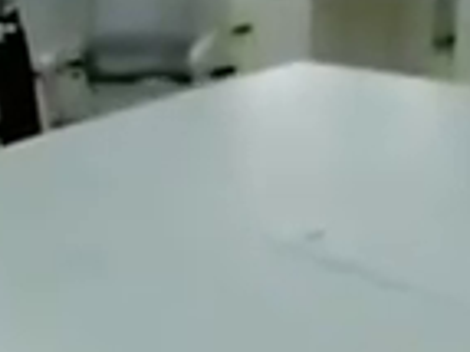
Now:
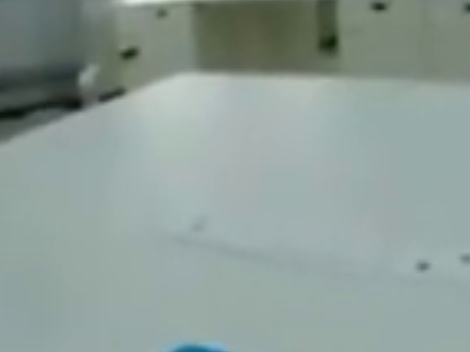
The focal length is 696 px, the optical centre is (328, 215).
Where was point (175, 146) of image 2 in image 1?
[291, 143]
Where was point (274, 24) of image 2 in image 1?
[391, 17]
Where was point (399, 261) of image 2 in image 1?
out of view
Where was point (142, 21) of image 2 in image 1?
out of view
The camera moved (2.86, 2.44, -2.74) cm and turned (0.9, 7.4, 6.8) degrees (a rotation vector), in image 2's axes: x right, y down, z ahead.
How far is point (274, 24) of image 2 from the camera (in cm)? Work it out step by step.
Same point in image 1: (391, 17)
Lens distortion: too large to triangulate
Depth by eye ≈ 363.2 cm
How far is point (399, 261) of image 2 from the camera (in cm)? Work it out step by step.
Same point in image 1: out of view, so can't triangulate
Depth by eye ≈ 51.1 cm
